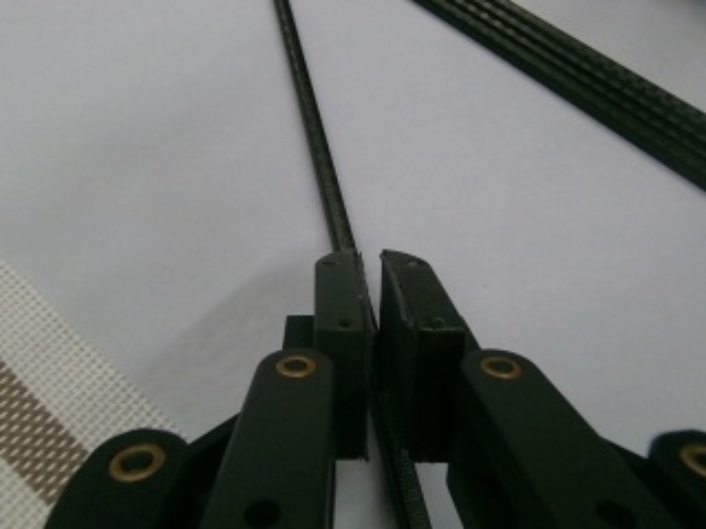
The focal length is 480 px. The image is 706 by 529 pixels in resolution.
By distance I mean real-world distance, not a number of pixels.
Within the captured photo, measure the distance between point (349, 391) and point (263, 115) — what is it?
0.088 metres

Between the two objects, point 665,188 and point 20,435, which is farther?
point 665,188

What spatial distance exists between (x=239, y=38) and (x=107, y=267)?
80 millimetres

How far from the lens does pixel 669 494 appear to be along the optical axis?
0.184 ft

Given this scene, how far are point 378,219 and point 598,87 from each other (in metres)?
0.084

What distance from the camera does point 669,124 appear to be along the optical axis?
0.487 feet

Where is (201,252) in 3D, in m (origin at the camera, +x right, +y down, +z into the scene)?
(-0.037, -0.003, 0.115)

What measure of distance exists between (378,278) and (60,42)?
11.7 cm

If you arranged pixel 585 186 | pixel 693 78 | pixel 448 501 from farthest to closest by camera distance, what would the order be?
pixel 693 78, pixel 585 186, pixel 448 501

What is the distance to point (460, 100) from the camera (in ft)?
0.477

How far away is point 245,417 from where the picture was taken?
59mm

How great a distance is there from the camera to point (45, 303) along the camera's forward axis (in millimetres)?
105

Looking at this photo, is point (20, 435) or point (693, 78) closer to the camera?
point (20, 435)

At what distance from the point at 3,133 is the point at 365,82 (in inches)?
3.94

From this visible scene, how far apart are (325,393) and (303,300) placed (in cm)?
5.1

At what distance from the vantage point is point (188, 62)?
137mm

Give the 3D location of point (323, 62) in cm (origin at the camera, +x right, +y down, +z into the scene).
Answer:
(-0.9, -6.1, 14.3)

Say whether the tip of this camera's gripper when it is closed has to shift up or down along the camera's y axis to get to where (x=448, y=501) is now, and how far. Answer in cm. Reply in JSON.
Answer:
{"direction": "down", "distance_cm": 3.8}

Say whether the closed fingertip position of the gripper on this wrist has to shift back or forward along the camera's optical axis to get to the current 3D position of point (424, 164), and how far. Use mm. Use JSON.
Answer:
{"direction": "forward", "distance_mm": 21}

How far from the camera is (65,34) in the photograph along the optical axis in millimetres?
135

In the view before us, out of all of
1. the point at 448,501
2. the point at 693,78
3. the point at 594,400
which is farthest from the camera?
the point at 693,78

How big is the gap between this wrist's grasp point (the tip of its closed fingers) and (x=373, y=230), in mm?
20

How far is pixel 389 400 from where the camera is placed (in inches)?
3.45

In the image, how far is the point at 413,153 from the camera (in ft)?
0.444

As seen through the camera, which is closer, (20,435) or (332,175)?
(20,435)

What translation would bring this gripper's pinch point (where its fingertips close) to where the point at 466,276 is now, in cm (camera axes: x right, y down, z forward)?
(2.5, -0.4, 0.9)

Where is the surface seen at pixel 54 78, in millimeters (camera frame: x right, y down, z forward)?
(-84, -52, 129)
